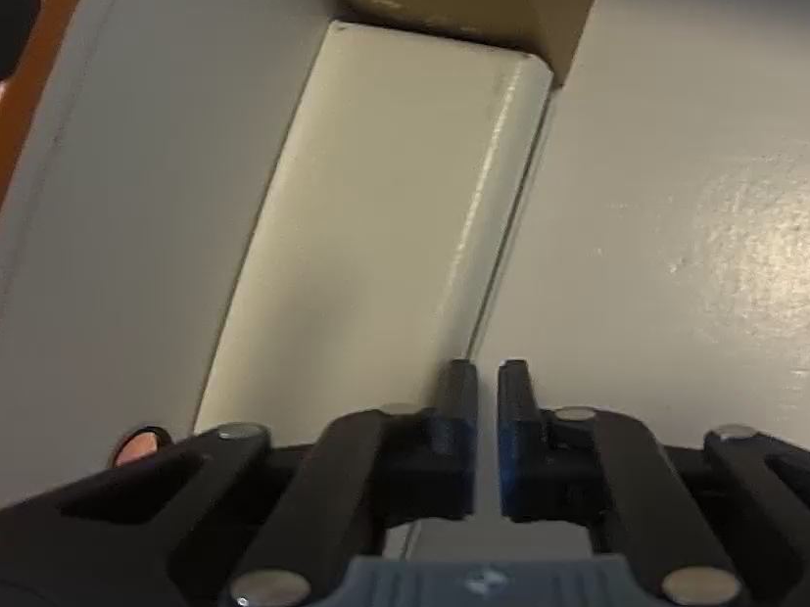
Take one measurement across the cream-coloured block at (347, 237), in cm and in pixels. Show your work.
Real span ≈ 6.1 cm
Edges: (261, 210), (488, 282)
Apparent span = √((488 − 261)² + (282 − 210)²) = 238 px
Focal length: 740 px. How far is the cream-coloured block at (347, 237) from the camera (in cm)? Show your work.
Depth = focal length × real span / apparent span = 740 × 6.1 / 238 = 19.0 cm
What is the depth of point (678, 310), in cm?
17.6
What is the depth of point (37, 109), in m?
0.11
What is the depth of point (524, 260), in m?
0.19
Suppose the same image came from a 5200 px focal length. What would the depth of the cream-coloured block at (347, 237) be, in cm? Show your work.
Depth = focal length × real span / apparent span = 5200 × 6.1 / 238 = 133.3 cm
